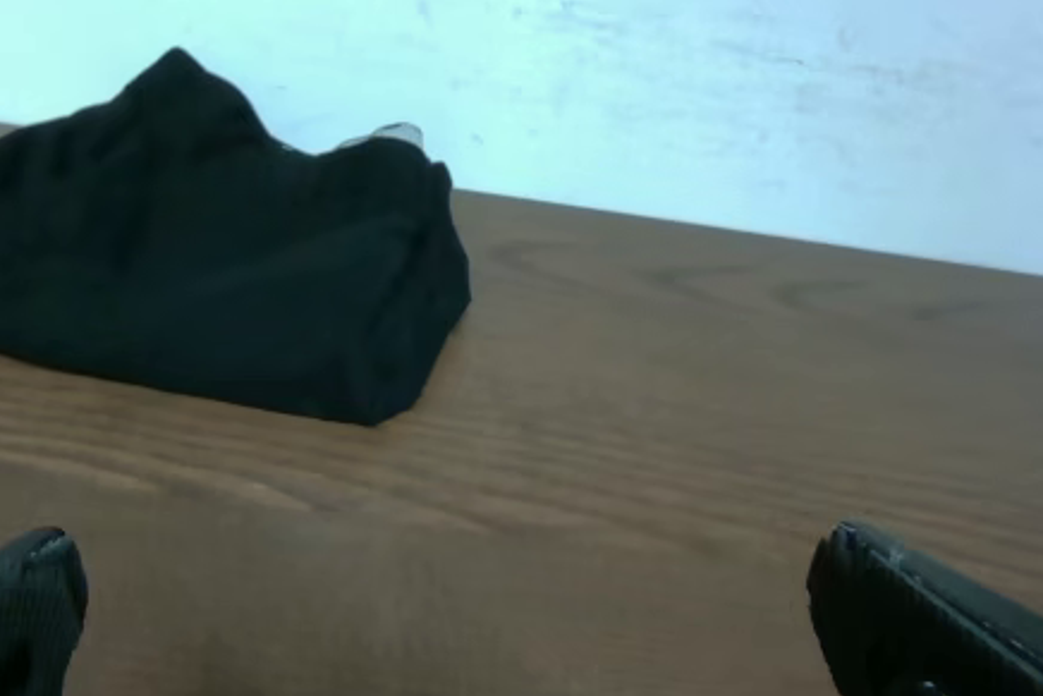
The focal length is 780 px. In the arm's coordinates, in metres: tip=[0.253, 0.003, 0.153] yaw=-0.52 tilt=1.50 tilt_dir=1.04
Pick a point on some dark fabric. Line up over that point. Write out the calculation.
Dark fabric: pixel (175, 257)
Where the gripper would land: below the image
Gap right in the image ≈ -0.126 m
Gap up in the image ≈ 0.306 m
Image right, in the arm's axes = (cos(yaw), sin(yaw)) = (cos(-0.52), sin(-0.52)) = (0.868, -0.497)
Image up, in the arm's axes = (-sin(yaw), cos(yaw)) = (0.497, 0.868)
Move = gap right * image right + gap up * image up = -0.126 * (0.868, -0.497) + 0.306 * (0.497, 0.868) = (0.043, 0.328) m
Goal = tip + move = (0.253, 0.003) + (0.043, 0.328) = (0.296, 0.331) m
Distance to move = sqrt(0.043^2 + 0.328^2) = 0.331 m
Lined up already (within 0.02 m)? 0.331 >= 0.02, so no
